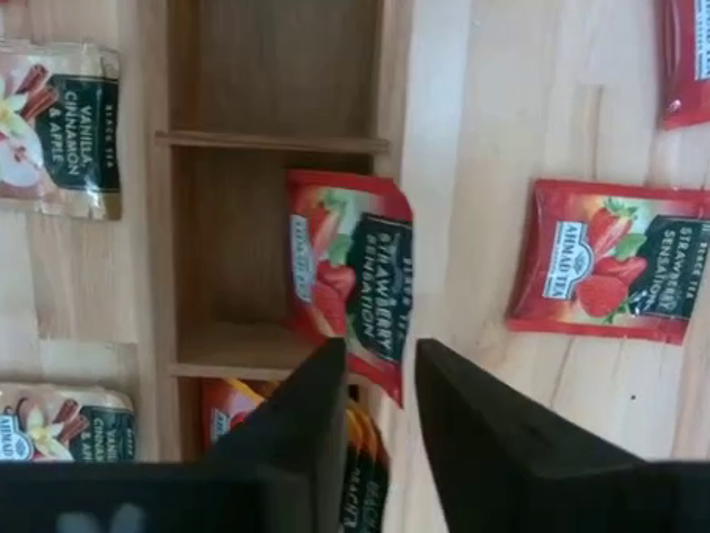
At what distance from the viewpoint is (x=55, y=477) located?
0.03m

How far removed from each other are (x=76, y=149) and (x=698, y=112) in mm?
239

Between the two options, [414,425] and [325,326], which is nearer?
[325,326]

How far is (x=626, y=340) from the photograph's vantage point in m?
0.23

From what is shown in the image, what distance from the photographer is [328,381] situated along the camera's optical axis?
0.08 meters

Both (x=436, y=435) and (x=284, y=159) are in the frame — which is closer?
(x=436, y=435)

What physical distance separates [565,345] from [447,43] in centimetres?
13.5

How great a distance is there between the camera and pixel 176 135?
0.15m

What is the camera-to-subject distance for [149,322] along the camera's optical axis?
0.22 metres

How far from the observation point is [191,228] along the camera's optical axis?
184 millimetres

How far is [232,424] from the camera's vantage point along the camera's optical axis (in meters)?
0.18

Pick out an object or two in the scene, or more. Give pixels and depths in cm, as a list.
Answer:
- wooden tray (157, 251): 16.0 cm
- red sachet (351, 276): 16.3 cm

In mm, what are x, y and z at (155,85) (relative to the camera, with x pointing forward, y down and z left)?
(147, -53, 59)

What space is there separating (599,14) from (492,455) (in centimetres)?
18.5

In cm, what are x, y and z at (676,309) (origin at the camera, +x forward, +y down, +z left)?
(21.9, 1.8, -13.5)

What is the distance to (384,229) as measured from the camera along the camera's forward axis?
14.6 centimetres

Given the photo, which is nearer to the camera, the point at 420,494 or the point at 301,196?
the point at 301,196

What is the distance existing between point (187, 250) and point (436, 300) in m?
0.10
